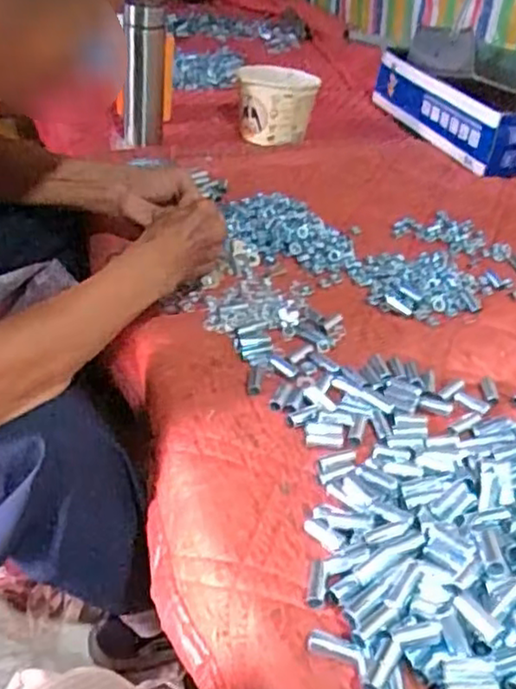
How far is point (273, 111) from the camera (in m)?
1.157
